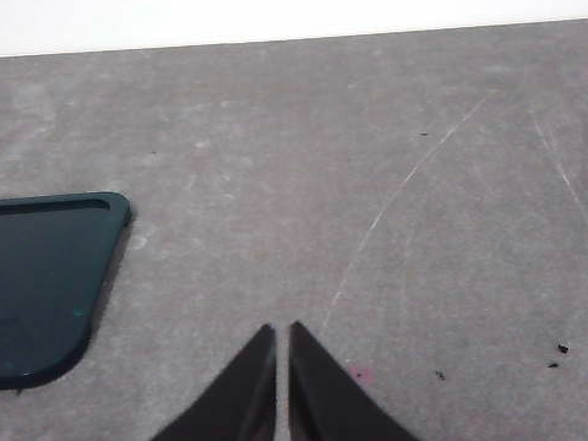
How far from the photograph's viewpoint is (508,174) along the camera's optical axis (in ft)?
1.312

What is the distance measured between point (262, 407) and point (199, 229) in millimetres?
268

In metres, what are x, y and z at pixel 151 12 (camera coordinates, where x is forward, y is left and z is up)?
(0.645, 0.168, 0.245)

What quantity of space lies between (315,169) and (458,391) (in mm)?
209

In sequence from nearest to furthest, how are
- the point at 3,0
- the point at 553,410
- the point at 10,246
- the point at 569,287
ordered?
the point at 553,410 < the point at 569,287 < the point at 10,246 < the point at 3,0

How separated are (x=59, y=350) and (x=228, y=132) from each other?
253mm

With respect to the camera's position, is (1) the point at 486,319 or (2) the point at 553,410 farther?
(1) the point at 486,319

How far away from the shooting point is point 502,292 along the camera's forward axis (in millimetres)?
301

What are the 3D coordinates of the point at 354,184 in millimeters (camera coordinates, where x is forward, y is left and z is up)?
(396, -43, 26)

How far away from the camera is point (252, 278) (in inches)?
12.42

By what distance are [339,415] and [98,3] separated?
663 millimetres

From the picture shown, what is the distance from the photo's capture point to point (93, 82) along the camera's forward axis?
1.911 feet

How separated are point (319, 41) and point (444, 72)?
173mm

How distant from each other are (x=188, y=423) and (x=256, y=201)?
30.3 centimetres

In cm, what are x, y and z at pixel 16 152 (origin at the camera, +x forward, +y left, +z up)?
(45.4, 23.1, 5.7)

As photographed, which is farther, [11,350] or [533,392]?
[11,350]

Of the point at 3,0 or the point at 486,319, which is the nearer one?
the point at 486,319

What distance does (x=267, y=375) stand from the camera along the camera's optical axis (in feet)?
0.324

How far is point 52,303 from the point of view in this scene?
0.981ft

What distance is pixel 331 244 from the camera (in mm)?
339

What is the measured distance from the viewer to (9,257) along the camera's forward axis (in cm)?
33.4

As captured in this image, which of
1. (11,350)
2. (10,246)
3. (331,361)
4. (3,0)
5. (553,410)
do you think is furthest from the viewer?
(3,0)

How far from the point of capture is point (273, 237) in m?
0.347
